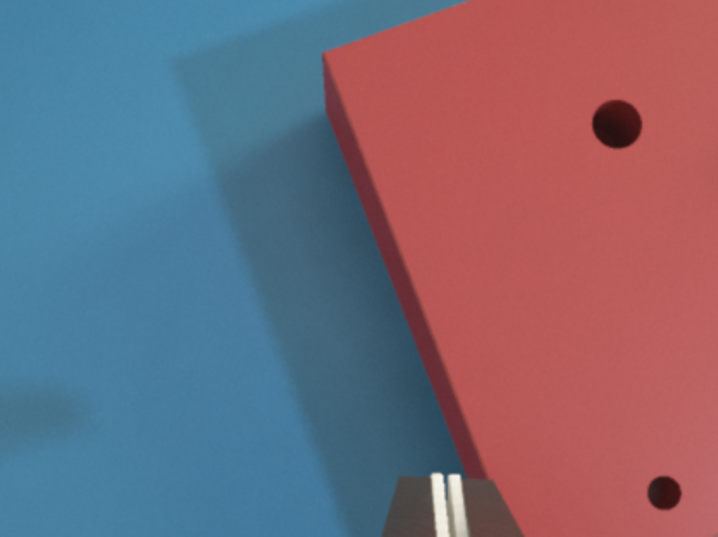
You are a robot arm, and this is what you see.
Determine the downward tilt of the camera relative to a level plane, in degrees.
80
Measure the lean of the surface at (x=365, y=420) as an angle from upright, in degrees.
90
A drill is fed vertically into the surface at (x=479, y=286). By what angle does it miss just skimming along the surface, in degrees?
90
